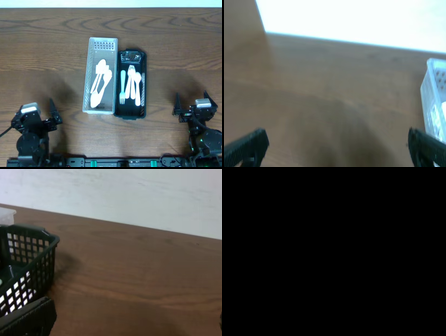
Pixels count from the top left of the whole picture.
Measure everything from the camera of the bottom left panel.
does the black basket at pixel (45, 255) fall within 30 centimeters of gripper tips
Yes
